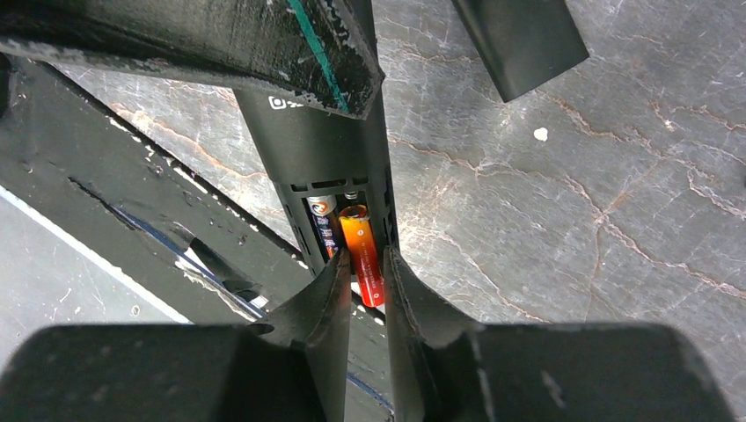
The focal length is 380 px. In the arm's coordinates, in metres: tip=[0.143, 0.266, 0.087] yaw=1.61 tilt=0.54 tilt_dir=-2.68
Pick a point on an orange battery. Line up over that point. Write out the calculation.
Orange battery: at (353, 215)
Going straight down, the gripper lands at: (367, 255)
Offset right in the picture: about -0.002 m
Offset up in the picture: about 0.022 m
Picture right, in the arm's axes = (cos(yaw), sin(yaw)) = (cos(1.61), sin(1.61)) = (-0.039, 0.999)
Picture up, in the arm's axes = (-sin(yaw), cos(yaw)) = (-0.999, -0.039)
Move = offset right * picture right + offset up * picture up = -0.002 * (-0.039, 0.999) + 0.022 * (-0.999, -0.039) = (-0.022, -0.003) m
New position = tip + move = (0.143, 0.266) + (-0.022, -0.003) = (0.121, 0.263) m
Distance to move = sqrt((-0.022)^2 + (-0.003)^2) = 0.022 m
Lined up before the move (within 0.02 m)? 0.022 >= 0.02, so no
